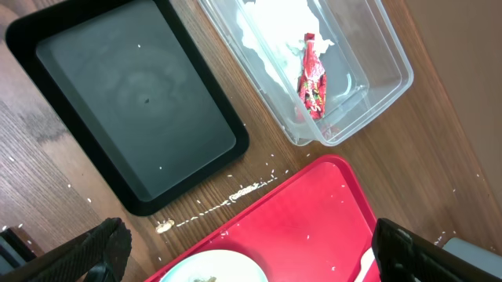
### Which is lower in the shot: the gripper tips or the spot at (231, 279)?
The spot at (231, 279)

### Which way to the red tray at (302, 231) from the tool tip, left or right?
Right

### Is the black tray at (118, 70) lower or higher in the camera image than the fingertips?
Higher

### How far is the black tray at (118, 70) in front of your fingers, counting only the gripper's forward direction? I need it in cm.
28 cm

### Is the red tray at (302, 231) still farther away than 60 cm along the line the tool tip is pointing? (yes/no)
No

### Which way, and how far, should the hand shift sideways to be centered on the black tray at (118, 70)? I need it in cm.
18 cm to the left

